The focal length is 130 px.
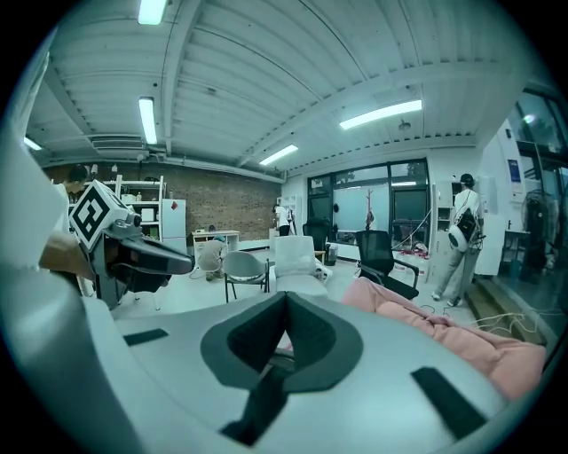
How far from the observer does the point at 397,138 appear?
85.52 inches

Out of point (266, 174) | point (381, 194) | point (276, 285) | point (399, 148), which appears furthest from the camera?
point (266, 174)

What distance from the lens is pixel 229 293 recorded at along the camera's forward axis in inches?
70.49

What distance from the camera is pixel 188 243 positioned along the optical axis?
3116 millimetres

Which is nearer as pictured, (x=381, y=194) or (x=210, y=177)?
(x=381, y=194)

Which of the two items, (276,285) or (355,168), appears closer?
(276,285)

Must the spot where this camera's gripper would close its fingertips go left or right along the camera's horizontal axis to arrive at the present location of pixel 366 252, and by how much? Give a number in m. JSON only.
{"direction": "right", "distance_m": 0.860}

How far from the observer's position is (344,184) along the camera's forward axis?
12.462ft

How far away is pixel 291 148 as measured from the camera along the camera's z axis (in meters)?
2.520

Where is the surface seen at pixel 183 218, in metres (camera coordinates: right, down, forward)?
(-2.340, -0.163, 2.597)

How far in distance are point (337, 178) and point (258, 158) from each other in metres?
2.518

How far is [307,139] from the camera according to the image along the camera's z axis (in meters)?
2.784

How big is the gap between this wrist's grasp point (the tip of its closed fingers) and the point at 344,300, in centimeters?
43.4

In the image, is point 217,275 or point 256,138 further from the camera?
point 256,138

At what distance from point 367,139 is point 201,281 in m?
4.535

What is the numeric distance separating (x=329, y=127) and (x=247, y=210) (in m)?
3.373

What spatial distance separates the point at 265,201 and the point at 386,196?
12.629ft

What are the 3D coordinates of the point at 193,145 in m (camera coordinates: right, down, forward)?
(-2.339, -1.998, 2.656)

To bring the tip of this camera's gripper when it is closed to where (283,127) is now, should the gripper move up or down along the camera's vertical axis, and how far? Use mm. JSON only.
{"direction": "up", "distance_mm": 1930}

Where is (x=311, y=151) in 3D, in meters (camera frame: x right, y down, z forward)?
(0.680, -2.025, 3.335)

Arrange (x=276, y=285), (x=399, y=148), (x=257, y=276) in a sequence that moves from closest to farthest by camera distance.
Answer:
1. (x=276, y=285)
2. (x=257, y=276)
3. (x=399, y=148)

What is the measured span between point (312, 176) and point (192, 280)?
4.506m

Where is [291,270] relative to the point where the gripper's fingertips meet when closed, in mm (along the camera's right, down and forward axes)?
(61, 464, 1384)

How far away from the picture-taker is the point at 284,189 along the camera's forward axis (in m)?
5.183

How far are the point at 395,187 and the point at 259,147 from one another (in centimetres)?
344.1

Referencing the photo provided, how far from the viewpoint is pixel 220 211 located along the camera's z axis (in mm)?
3754

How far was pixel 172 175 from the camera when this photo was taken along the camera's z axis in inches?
108.90
